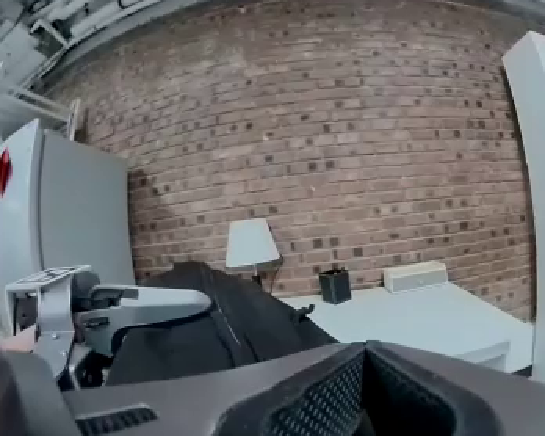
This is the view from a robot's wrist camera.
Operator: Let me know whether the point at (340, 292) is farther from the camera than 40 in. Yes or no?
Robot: No
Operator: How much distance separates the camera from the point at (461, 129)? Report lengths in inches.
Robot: 34.4
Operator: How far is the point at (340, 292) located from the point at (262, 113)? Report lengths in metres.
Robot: 0.899
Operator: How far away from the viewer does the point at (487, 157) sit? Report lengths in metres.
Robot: 0.828
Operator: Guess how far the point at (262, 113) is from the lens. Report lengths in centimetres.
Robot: 114.8
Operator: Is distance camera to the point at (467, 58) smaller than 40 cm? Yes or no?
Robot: No
